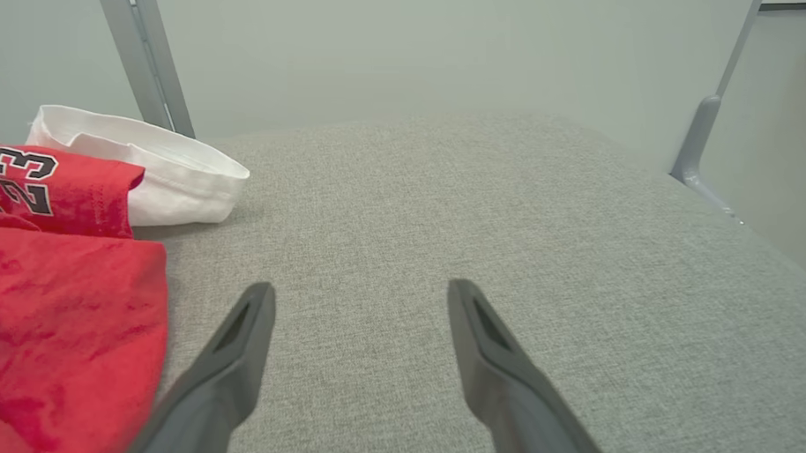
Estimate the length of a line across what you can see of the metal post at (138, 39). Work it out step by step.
Real size ≈ 7.5 cm
Edges: (116, 46), (164, 32)
Apparent size = sqrt((164 - 116)^2 + (46 - 32)^2) = 50 px
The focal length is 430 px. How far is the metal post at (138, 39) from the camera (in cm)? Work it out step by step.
Depth = focal length * real size / apparent size = 430 * 7.5 / 50 = 64.5 cm
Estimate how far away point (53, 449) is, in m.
0.150
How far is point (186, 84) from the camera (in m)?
0.689
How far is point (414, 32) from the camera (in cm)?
68.1
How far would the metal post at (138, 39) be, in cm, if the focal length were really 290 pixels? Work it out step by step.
Depth = focal length * real size / apparent size = 290 * 7.5 / 50 = 43.5 cm
